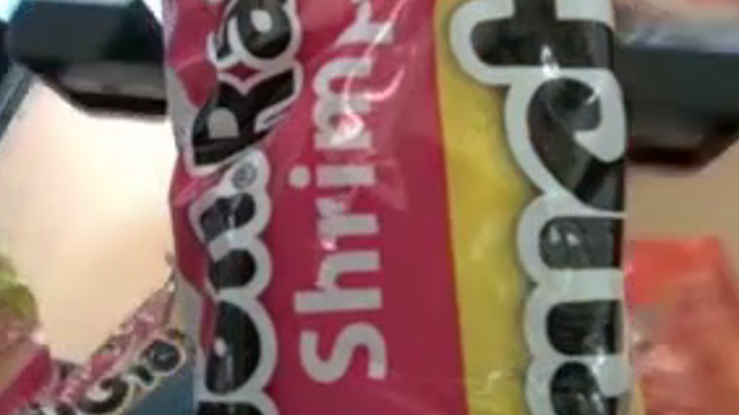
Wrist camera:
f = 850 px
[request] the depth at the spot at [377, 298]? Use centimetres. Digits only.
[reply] 6.5
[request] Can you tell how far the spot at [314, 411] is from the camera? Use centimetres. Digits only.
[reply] 6.3
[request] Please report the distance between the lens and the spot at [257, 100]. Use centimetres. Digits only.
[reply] 7.1
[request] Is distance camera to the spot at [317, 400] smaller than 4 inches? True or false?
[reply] true
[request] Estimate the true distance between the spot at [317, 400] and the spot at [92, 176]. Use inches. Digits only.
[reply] 14.2
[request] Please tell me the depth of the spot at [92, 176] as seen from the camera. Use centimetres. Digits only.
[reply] 39.9
